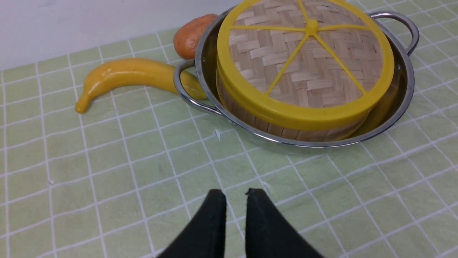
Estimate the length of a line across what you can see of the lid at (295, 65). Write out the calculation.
Physical span: about 20.7 cm
Edge pixels: (217, 65), (394, 65)
Span in the image = 394 - 217 = 177 px
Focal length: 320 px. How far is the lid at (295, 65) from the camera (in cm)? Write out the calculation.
Distance = focal length * physical span / span in the image = 320 * 20.7 / 177 = 37.4 cm
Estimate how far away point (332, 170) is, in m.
0.40
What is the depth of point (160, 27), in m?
0.53
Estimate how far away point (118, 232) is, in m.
0.35
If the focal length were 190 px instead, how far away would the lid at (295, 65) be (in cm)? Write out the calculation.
Distance = focal length * physical span / span in the image = 190 * 20.7 / 177 = 22.2 cm
